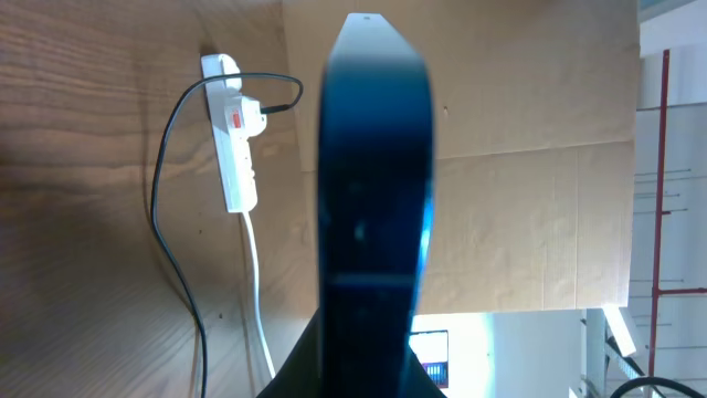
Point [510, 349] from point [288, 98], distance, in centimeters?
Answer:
roughly 332.8 cm
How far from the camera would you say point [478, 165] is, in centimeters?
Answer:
roughly 86.9 cm
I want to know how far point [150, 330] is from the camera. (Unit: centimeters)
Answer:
roughly 32.2 cm
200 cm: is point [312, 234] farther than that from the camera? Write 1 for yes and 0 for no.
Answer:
0
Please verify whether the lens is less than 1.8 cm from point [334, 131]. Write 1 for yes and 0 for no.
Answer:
0
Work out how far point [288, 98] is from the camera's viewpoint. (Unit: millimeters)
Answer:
roughly 853 mm
